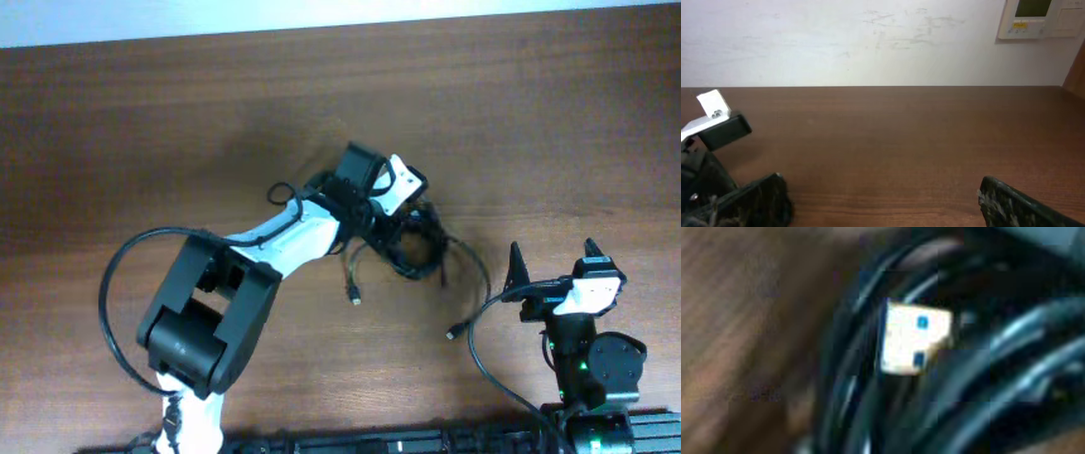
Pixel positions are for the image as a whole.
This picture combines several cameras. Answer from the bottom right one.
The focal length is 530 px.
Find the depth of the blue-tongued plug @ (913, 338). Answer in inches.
3.6
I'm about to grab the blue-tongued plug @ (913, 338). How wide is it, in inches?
0.4
